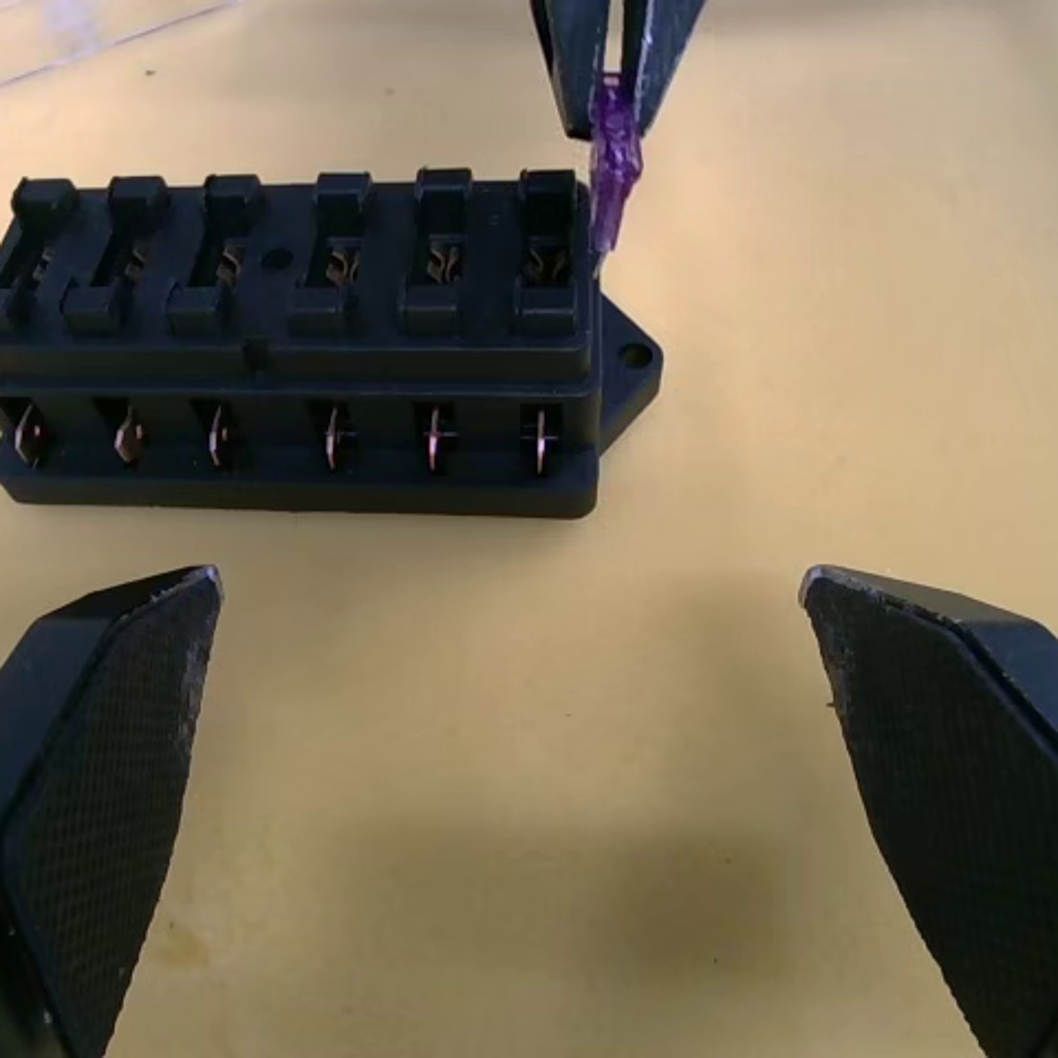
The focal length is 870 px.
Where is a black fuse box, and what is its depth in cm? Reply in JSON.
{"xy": [336, 342], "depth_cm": 11.6}
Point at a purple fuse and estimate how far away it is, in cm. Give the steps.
Pixel: (616, 164)
Endpoints: (617, 76), (617, 234)
Size in pixels = 234 - 76 = 158 px
True size ≈ 1.8 cm
Distance from the camera = focal length * true size / size in pixels = 870 * 1.8 / 158 = 9.9 cm
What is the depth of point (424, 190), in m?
0.125
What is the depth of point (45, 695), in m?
0.067
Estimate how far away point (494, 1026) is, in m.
0.096
